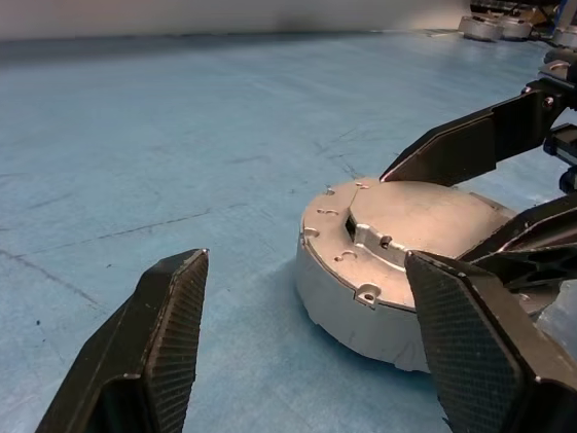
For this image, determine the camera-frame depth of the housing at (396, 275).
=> Around 14.1 cm
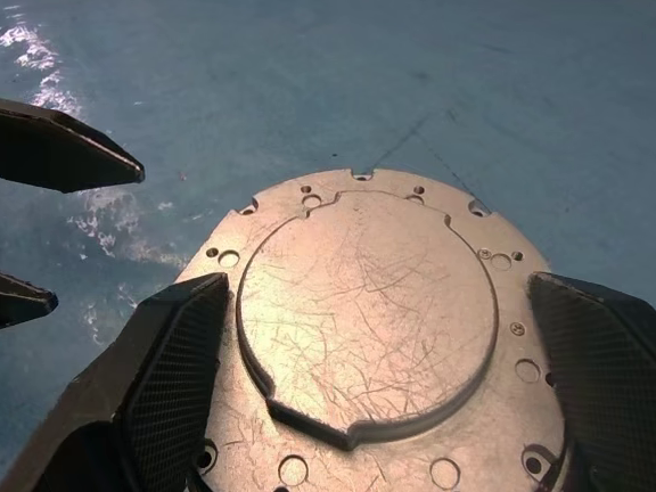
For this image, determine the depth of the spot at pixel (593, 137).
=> Around 22.0 cm
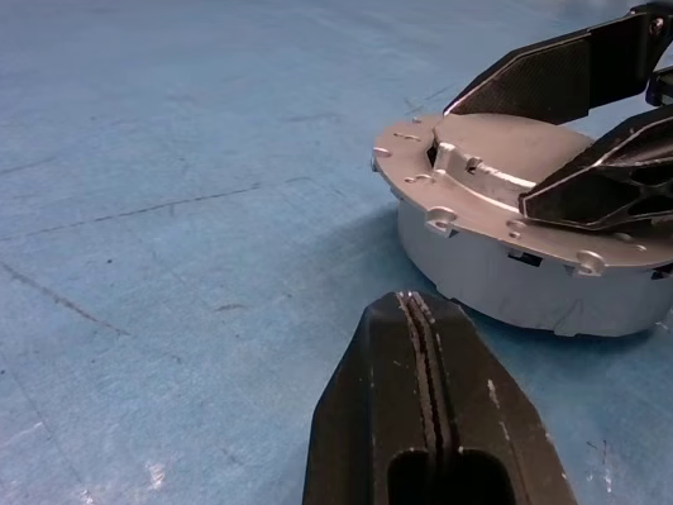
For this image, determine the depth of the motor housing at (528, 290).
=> Around 12.9 cm
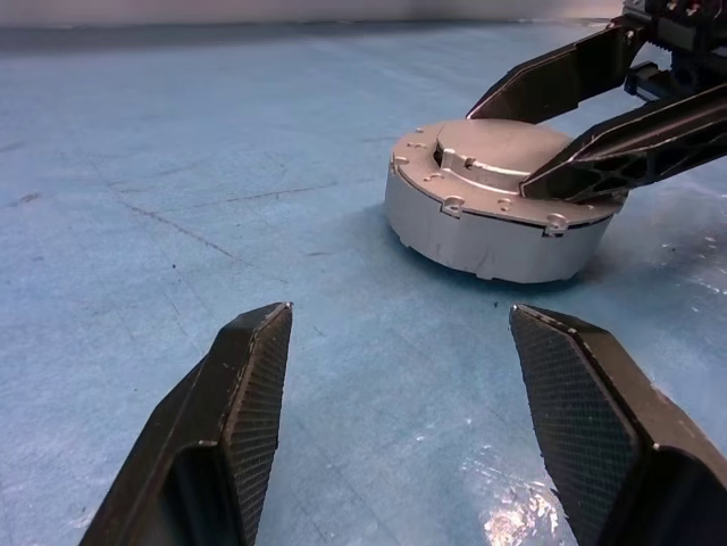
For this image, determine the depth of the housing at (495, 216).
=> Around 15.4 cm
